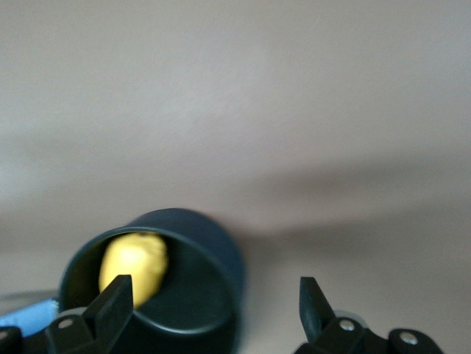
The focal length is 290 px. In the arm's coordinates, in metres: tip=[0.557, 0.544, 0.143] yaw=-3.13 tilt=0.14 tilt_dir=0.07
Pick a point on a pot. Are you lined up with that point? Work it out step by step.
Pot: pixel (191, 309)
Spot straight below the gripper: (245, 217)
Error right in the picture: about -0.062 m
Error up in the picture: about -0.110 m
Picture right, in the arm's axes = (cos(yaw), sin(yaw)) = (cos(-3.13), sin(-3.13)) = (-1.000, -0.012)
Picture up, in the arm's axes = (-sin(yaw), cos(yaw)) = (0.012, -1.000)
Move = error right * picture right + error up * picture up = -0.062 * (-1.000, -0.012) + (-0.110) * (0.012, -1.000) = (0.061, 0.111) m
Target = tip + move = (0.557, 0.544) + (0.061, 0.111) = (0.618, 0.655) m
Length of the move = sqrt(0.061^2 + 0.111^2) = 0.127 m
Lined up (within 0.02 m)? 0.127 >= 0.02, so no
